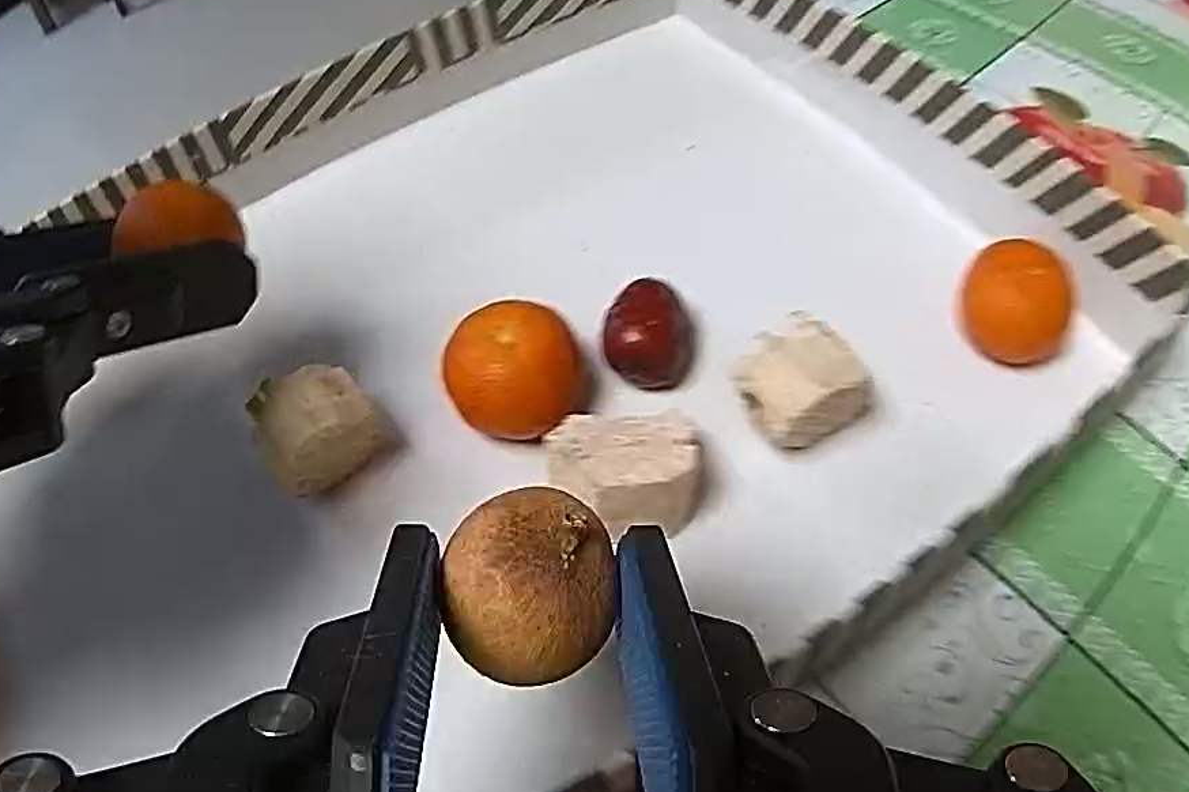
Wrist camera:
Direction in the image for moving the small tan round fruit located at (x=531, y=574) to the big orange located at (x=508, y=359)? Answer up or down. up
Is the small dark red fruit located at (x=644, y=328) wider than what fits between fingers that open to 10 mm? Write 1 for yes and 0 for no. 1
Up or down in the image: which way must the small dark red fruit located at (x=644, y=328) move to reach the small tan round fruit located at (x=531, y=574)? down
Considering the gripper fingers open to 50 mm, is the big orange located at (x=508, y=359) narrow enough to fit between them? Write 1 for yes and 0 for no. 1
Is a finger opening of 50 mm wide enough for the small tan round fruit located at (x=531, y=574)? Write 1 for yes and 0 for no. 1
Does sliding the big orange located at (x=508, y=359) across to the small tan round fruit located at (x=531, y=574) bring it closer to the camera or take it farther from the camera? closer
